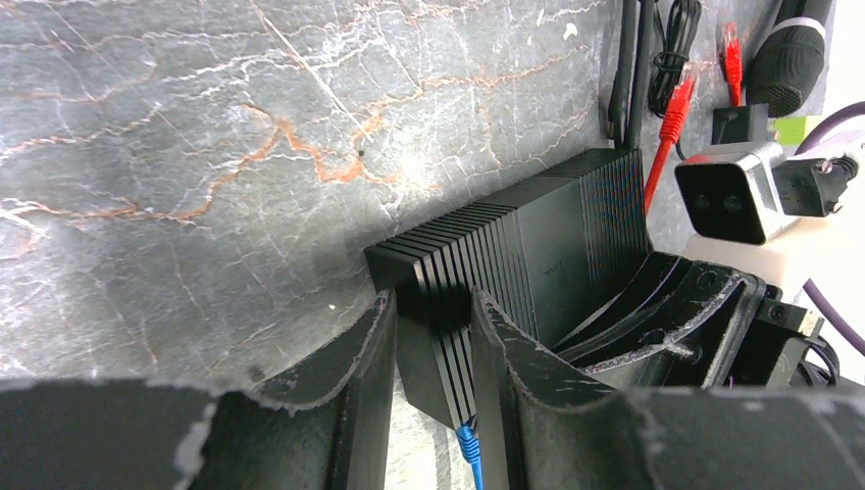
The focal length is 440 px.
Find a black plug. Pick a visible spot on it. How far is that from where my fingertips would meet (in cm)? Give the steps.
Where the fingertips would meet: at (433, 301), depth: about 14.9 cm
Black plug: at (812, 179), depth: about 17.4 cm
Forward = object depth - fingertip depth = 17.4 - 14.9 = 2.5 cm
Right of the fingertips: about 15.1 cm
Down from the fingertips: about -4.5 cm
Straight-line distance = sqrt(forward^2 + right^2 + down^2) = sqrt(2.5^2 + 15.1^2 + (-4.5)^2) = 16.0 cm
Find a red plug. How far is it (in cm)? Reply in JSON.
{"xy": [682, 94], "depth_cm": 23.7}
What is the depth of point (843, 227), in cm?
18.3
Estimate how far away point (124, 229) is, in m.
0.109
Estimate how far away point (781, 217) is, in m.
0.190
